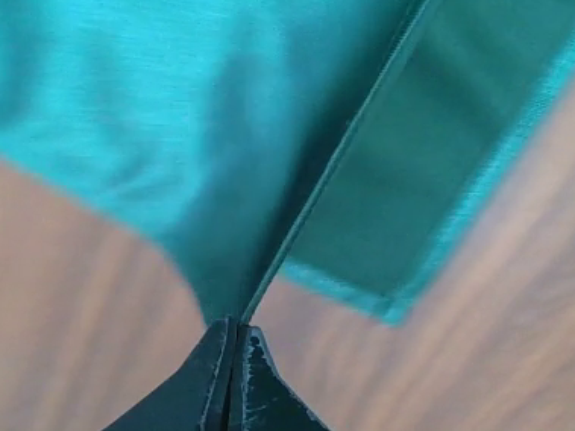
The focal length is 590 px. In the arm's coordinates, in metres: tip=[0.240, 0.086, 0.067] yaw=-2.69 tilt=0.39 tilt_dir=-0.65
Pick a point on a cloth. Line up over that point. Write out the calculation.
Cloth: pixel (272, 66)
Going straight down, the gripper lands at: (272, 241)
Gap right in the image ≈ -0.002 m
Gap up in the image ≈ 0.055 m
Image right, in the arm's axes = (cos(yaw), sin(yaw)) = (cos(-2.69), sin(-2.69)) = (-0.900, -0.436)
Image up, in the arm's axes = (-sin(yaw), cos(yaw)) = (0.436, -0.900)
Move = gap right · image right + gap up · image up = -0.002 · (-0.900, -0.436) + 0.055 · (0.436, -0.900) = (0.026, -0.049) m
Goal = tip + move = (0.240, 0.086) + (0.026, -0.049) = (0.266, 0.037) m
Length of the move = √(0.026² + (-0.049)²) = 0.055 m
Lined up before moving (within 0.02 m)? 0.055 ≥ 0.02, so no
